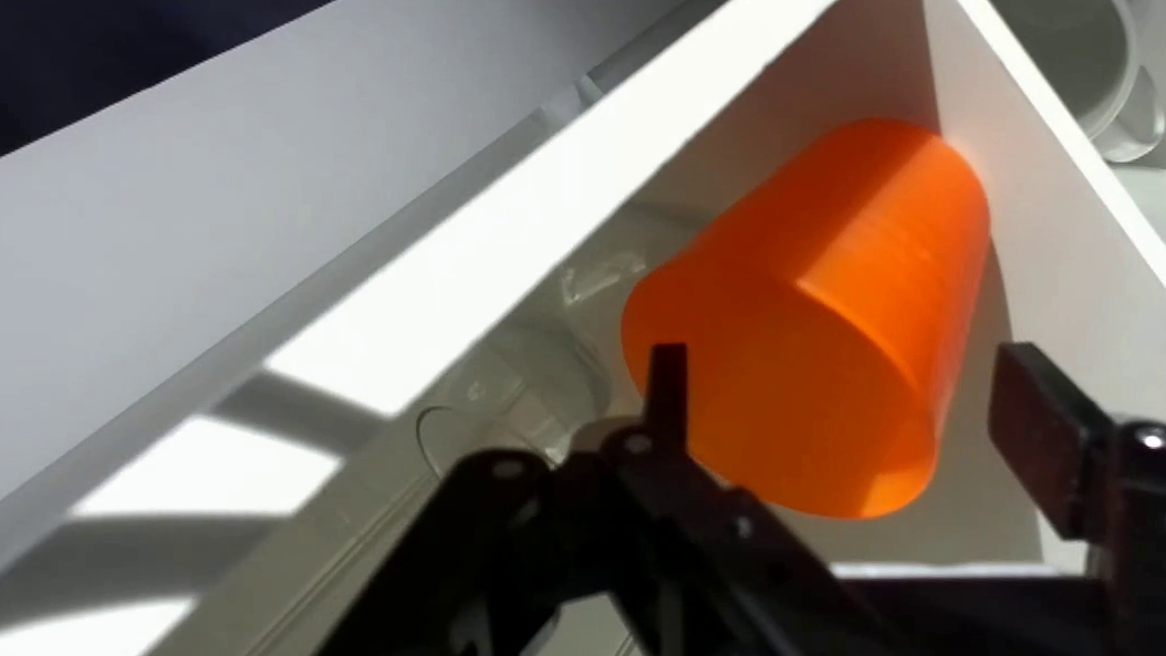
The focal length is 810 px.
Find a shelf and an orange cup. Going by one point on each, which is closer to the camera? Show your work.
Shelf: pixel (1085, 277), depth ≈ 22.0 cm
Orange cup: pixel (864, 253), depth ≈ 16.9 cm
Compare the depths: 16.9 < 22.0
Closer to the camera: orange cup
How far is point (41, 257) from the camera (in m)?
0.34
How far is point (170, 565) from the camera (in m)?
0.07
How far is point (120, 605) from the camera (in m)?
0.07
